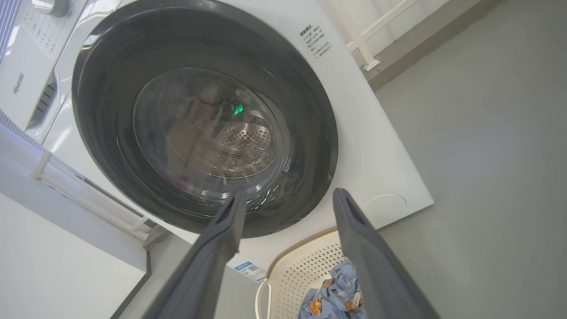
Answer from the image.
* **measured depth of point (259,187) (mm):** 477
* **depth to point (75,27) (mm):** 309
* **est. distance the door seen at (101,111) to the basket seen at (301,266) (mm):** 520
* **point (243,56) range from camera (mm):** 304
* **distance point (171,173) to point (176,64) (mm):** 230
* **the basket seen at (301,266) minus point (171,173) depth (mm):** 87
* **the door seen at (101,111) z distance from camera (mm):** 347
